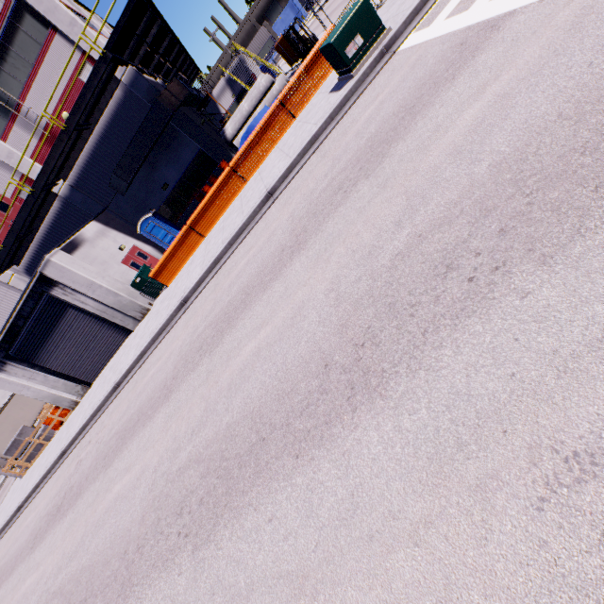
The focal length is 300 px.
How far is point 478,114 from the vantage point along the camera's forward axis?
159 inches

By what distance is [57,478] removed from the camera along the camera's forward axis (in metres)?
12.8

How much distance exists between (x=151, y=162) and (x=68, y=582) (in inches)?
801

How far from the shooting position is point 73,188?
1911cm

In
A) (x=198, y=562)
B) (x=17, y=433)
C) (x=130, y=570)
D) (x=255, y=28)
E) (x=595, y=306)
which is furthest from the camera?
(x=255, y=28)

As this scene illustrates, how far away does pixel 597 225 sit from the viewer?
228 centimetres

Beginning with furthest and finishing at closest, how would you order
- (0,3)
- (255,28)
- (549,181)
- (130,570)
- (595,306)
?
1. (255,28)
2. (0,3)
3. (130,570)
4. (549,181)
5. (595,306)

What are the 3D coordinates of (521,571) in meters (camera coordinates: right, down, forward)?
(1.22, 1.50, 1.68)

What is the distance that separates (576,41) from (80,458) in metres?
16.6

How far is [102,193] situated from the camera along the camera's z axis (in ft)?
64.8

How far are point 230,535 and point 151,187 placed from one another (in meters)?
21.7

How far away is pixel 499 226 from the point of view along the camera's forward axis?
2.92 m

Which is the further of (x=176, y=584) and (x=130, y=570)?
(x=130, y=570)

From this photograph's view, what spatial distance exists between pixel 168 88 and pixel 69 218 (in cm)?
1072

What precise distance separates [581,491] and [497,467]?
41 centimetres

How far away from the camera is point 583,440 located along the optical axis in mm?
1756

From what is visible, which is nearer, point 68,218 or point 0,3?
point 0,3

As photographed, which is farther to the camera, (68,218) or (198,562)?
(68,218)

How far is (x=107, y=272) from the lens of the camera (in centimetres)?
1579

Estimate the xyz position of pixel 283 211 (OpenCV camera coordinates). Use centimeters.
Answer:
(-50, -247, 828)

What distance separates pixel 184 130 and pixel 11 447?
22.8 metres

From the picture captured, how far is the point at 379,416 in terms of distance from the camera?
283cm

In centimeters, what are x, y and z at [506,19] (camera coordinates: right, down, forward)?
(322, -446, 476)
